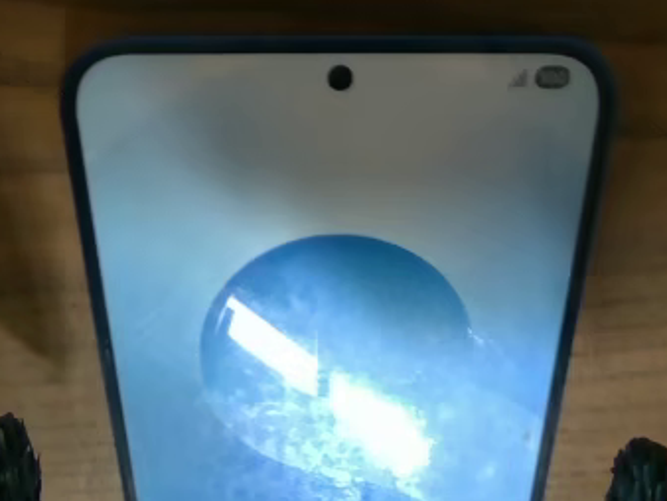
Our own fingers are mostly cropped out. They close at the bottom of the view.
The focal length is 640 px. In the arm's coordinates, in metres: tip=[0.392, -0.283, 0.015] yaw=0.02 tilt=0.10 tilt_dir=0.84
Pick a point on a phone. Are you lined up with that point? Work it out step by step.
Phone: pixel (338, 292)
Where the gripper would land: (311, 430)
Error right in the image: about 0.004 m
Error up in the image: about 0.025 m
Image right, in the arm's axes = (cos(yaw), sin(yaw)) = (cos(0.02), sin(0.02)) = (1.000, 0.020)
Image up, in the arm's axes = (-sin(yaw), cos(yaw)) = (-0.020, 1.000)
Move = error right * image right + error up * image up = 0.004 * (1.000, 0.020) + 0.025 * (-0.020, 1.000) = (0.004, 0.025) m
Target = tip + move = (0.392, -0.283) + (0.004, 0.025) = (0.396, -0.258) m
Length of the move = sqrt(0.004^2 + 0.025^2) = 0.025 m
Lined up (within 0.02 m)? 0.025 >= 0.02, so no
